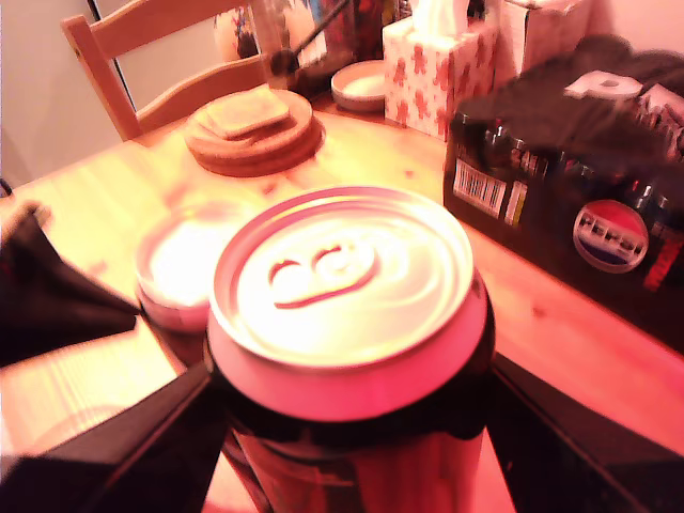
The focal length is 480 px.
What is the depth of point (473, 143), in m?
0.462
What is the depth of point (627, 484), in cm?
7.1
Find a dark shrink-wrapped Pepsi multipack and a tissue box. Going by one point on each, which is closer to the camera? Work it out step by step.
Dark shrink-wrapped Pepsi multipack: at (563, 166), depth ~ 40.0 cm
Tissue box: at (433, 72), depth ~ 59.6 cm
Comparison: 40.0 < 59.6
Answer: dark shrink-wrapped Pepsi multipack
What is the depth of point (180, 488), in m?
0.097
